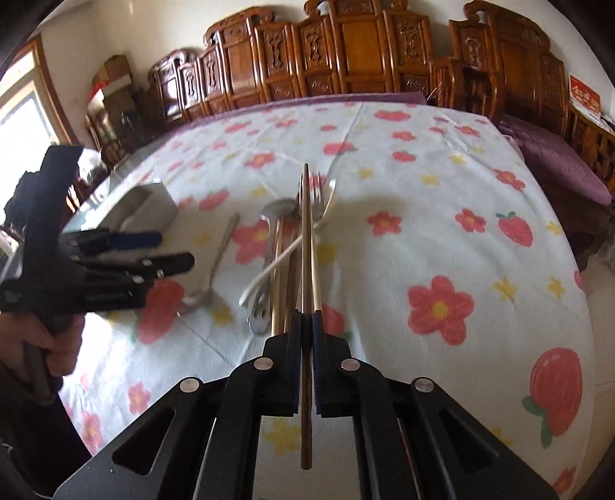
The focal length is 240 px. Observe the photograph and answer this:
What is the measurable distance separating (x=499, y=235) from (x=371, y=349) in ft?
0.571

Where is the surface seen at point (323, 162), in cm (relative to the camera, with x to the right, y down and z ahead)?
(2.4, -13.5, 31.1)

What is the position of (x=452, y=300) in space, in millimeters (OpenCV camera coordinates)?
(113, 32, 156)

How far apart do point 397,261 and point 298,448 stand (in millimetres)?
161

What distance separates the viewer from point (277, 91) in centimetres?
107.8

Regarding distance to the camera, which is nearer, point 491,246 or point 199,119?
point 491,246

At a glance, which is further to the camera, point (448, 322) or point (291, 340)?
point (448, 322)

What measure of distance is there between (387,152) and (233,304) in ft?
0.934

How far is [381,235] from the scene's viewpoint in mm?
210

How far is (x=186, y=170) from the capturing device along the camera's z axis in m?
0.426

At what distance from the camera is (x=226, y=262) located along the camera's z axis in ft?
0.752

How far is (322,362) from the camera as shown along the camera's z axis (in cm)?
8.3

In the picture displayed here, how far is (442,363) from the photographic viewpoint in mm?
130

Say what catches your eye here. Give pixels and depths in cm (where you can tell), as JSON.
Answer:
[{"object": "holder", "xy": [147, 210], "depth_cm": 26.1}, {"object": "single brown chopstick", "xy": [306, 238]}]

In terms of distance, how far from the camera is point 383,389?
6.6cm

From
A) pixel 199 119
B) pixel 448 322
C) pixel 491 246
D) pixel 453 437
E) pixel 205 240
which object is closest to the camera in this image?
pixel 453 437

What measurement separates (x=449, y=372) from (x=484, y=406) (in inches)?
1.57

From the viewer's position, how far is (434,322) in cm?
14.9
